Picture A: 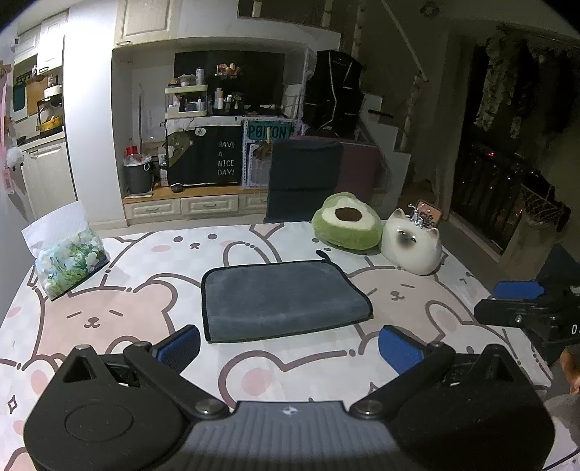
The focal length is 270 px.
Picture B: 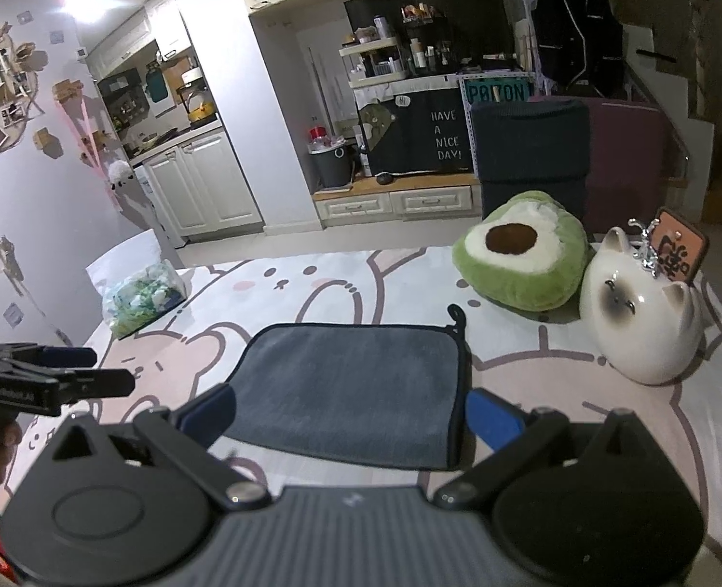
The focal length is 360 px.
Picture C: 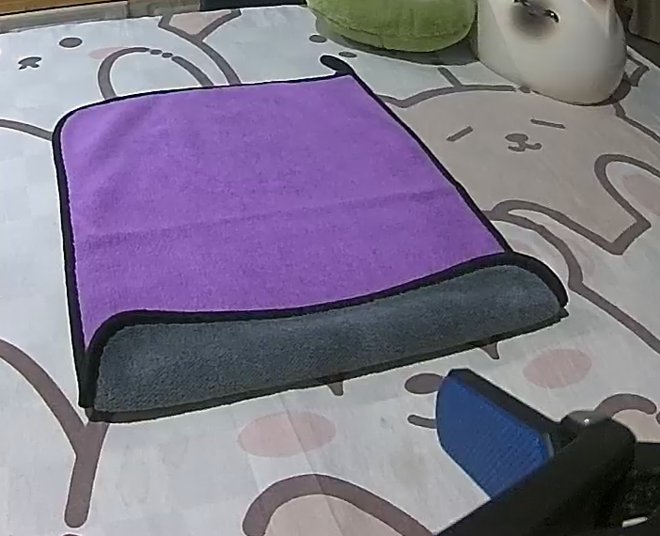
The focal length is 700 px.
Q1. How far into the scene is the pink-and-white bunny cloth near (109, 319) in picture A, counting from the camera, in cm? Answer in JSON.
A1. {"value_cm": 41.4}

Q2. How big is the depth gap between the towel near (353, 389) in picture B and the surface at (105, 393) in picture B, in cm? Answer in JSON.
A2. {"value_cm": 21.1}

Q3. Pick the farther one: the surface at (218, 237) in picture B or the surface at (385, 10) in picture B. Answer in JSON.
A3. {"value": "surface at (218, 237) in picture B"}

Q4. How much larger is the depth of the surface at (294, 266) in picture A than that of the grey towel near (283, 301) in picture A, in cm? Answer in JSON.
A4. {"value_cm": 9.6}

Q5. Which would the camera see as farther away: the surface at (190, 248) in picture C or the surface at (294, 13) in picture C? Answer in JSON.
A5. {"value": "surface at (294, 13) in picture C"}

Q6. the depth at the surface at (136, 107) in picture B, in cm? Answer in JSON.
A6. {"value_cm": 249.1}

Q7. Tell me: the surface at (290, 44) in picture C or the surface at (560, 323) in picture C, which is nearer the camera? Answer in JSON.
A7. {"value": "surface at (560, 323) in picture C"}

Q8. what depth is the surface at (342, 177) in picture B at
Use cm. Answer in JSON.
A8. {"value_cm": 219.6}

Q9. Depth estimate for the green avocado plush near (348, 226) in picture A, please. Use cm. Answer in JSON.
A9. {"value_cm": 62.1}

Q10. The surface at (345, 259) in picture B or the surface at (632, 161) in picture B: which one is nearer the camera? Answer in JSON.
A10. {"value": "surface at (345, 259) in picture B"}

